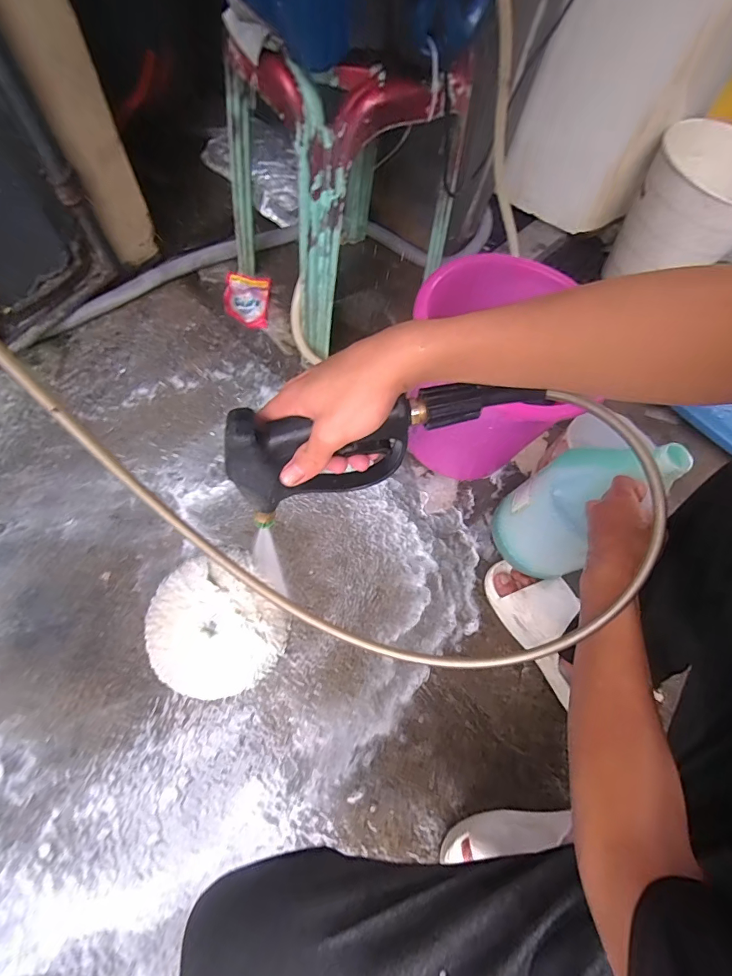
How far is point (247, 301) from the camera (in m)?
0.89
